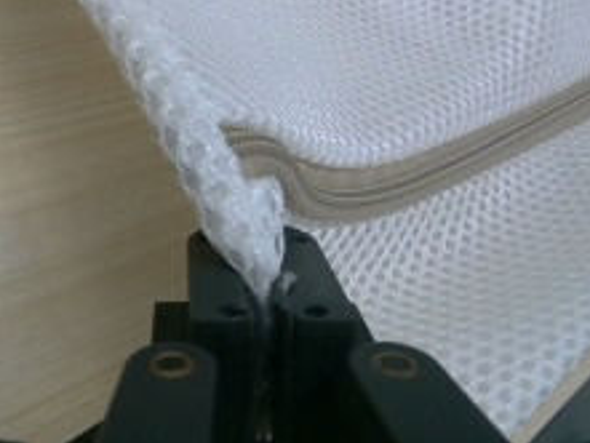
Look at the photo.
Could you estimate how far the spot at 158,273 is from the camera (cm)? 14.7 cm
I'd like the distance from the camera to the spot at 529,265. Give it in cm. 19.4 cm
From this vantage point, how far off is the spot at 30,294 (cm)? 12.5 cm
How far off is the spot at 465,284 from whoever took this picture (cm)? 18.1 cm
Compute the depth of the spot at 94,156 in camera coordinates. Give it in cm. 14.5 cm
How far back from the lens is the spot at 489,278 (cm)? 18.6 cm
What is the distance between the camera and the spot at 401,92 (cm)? 19.7 cm
